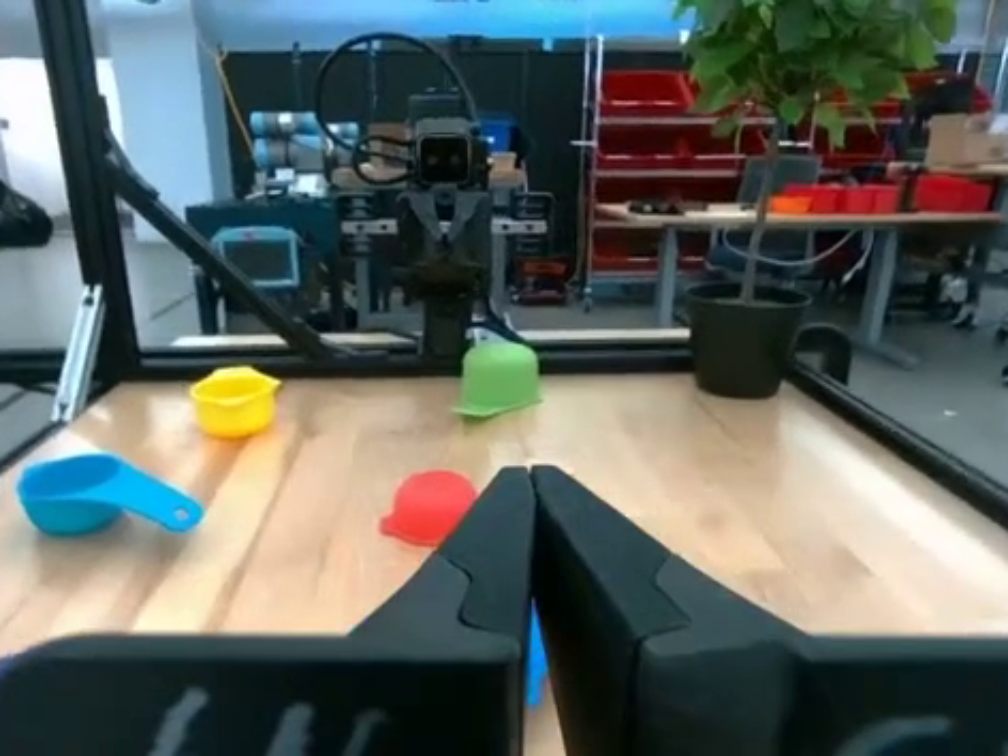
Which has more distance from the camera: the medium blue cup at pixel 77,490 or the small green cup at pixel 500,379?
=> The small green cup.
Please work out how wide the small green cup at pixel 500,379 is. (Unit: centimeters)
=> 7.5 cm.
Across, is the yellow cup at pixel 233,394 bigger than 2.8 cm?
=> Yep.
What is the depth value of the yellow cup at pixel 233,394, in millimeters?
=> 633 mm.
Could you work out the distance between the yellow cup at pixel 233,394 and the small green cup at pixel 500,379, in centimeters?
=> 24.6 cm.
